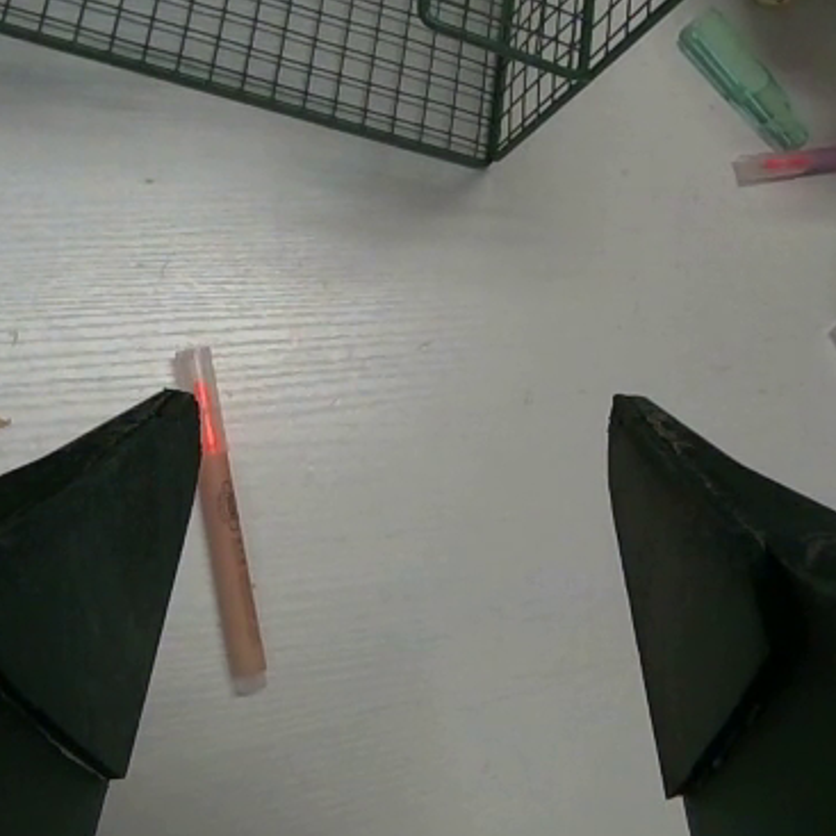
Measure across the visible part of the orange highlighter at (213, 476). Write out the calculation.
True size ≈ 12.1 cm
Edges: (190, 348), (253, 691)
Apparent size = √((253 - 190)² + (691 - 348)²) = 349 px
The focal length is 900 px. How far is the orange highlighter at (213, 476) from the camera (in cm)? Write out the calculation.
Distance = focal length · true size / apparent size = 900 · 12.1 / 349 = 31.2 cm
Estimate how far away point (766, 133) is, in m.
0.46
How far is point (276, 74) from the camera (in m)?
0.36
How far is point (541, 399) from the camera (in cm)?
37.6
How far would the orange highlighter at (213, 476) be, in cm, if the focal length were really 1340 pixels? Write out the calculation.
Distance = focal length · true size / apparent size = 1340 · 12.1 / 349 = 46.5 cm
